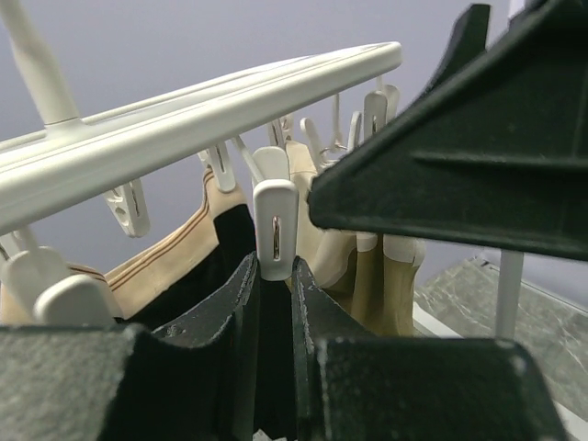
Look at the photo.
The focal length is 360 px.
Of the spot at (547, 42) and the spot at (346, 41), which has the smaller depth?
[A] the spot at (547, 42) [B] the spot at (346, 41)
A
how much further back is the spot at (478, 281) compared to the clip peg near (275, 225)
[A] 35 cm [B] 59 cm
B
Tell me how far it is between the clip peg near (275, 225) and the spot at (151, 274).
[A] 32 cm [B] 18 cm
B
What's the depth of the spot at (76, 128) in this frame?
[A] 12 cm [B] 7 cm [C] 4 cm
A
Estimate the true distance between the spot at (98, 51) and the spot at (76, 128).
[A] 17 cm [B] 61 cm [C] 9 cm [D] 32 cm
D
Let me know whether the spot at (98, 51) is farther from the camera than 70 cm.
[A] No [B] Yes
A
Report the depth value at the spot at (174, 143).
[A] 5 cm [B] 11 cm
B
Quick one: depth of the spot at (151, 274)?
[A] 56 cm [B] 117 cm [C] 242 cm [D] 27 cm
D
